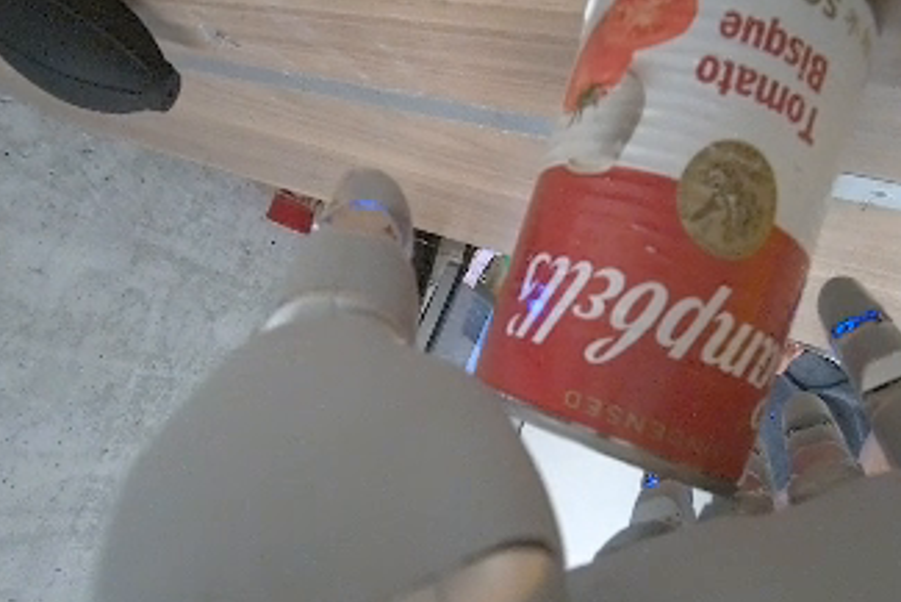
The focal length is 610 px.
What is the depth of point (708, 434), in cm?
11.7
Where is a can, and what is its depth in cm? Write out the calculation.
Pixel: (658, 273)
Edges: (549, 142), (819, 224)
Apparent size = sqrt((819 - 549)^2 + (224 - 142)^2) = 282 px
Physical size ≈ 5.8 cm
Depth = focal length * physical size / apparent size = 610 * 5.8 / 282 = 12.5 cm
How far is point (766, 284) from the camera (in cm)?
12.1
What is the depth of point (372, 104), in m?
0.301
